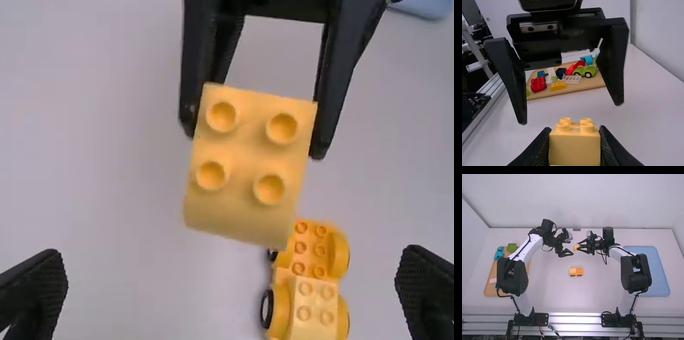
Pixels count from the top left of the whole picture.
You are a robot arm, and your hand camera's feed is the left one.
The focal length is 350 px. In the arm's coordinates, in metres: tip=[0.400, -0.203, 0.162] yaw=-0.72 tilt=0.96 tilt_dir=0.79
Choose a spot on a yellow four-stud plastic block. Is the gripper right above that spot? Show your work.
Yellow four-stud plastic block: at (250, 165)
Spot straight below the gripper: (211, 307)
Gap right in the picture: about 0.004 m
Gap up in the picture: about 0.024 m
Picture right, in the arm's axes = (cos(yaw), sin(yaw)) = (cos(-0.72), sin(-0.72)) = (0.752, -0.659)
Picture up, in the arm's axes = (-sin(yaw), cos(yaw)) = (0.659, 0.752)
Move = gap right * picture right + gap up * picture up = 0.004 * (0.752, -0.659) + 0.024 * (0.659, 0.752) = (0.019, 0.015) m
Target = tip + move = (0.400, -0.203) + (0.019, 0.015) = (0.419, -0.188) m
Distance to move = sqrt(0.019^2 + 0.015^2) = 0.024 m
Lined up (within 0.02 m)? 0.024 >= 0.02, so no
